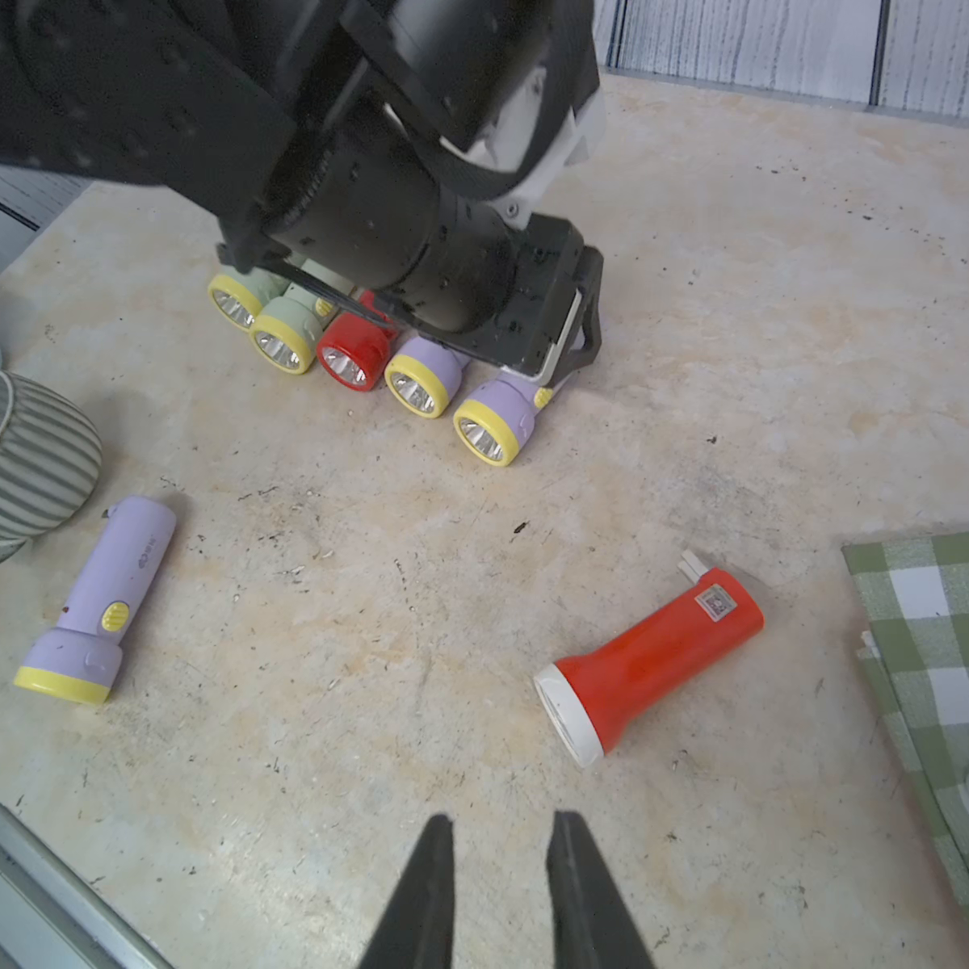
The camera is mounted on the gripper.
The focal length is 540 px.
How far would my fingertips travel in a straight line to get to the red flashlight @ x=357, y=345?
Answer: 33.0 centimeters
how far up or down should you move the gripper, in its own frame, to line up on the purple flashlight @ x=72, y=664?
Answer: down: 11.9 centimeters
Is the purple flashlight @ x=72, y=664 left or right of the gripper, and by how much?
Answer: left: 24.9 centimeters
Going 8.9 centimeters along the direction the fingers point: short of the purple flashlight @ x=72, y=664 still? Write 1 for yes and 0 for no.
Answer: 1
